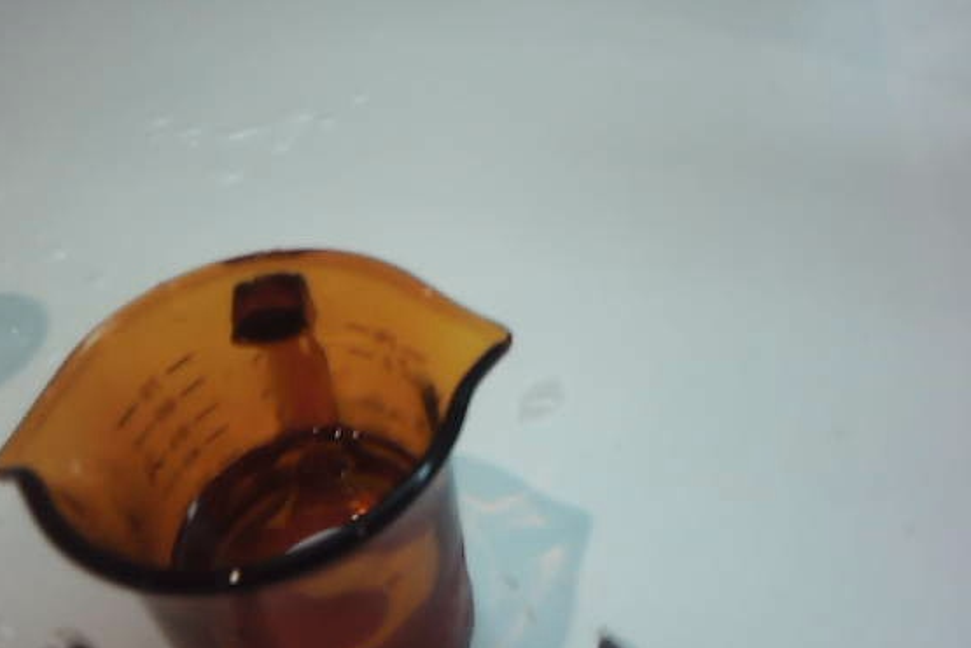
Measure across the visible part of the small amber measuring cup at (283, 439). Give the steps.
Actual size ≈ 8.1 cm
Edges: (144, 294), (470, 634)
Apparent size = √((470 − 144)² + (634 − 294)²) = 471 px
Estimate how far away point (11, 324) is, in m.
0.22
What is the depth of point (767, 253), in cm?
20.7
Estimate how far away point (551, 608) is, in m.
0.14
